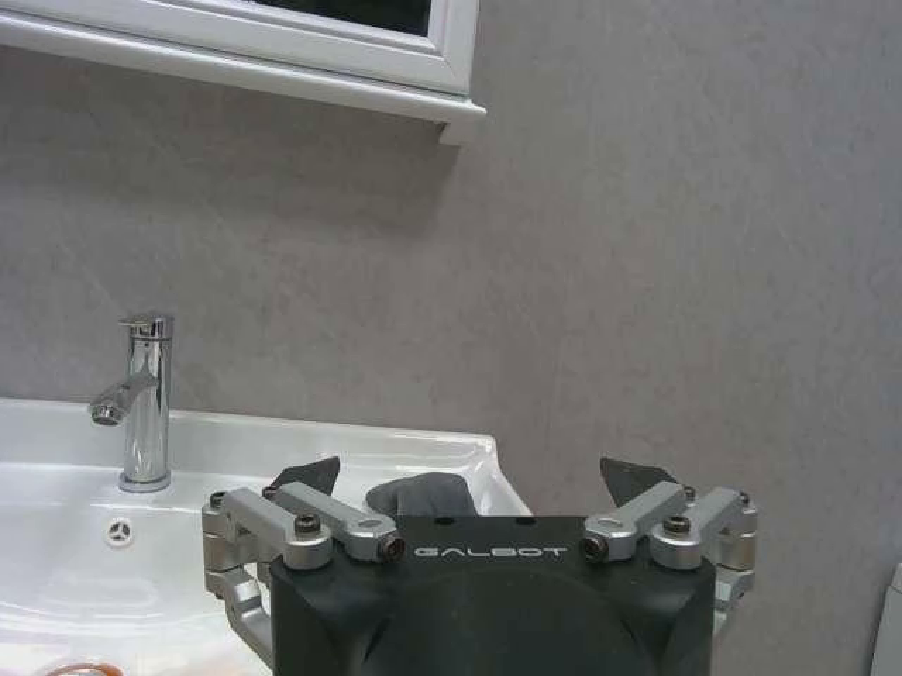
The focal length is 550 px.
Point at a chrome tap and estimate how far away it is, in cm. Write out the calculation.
Pixel: (145, 454)
Edge pixels: (128, 490), (132, 317)
Apparent size = √((132 - 128)² + (490 - 317)²) = 173 px
Physical size ≈ 18.9 cm
Depth = focal length × physical size / apparent size = 550 × 18.9 / 173 = 60.1 cm
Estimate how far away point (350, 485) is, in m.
0.65
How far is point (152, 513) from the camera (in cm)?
55.7
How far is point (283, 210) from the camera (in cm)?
66.2
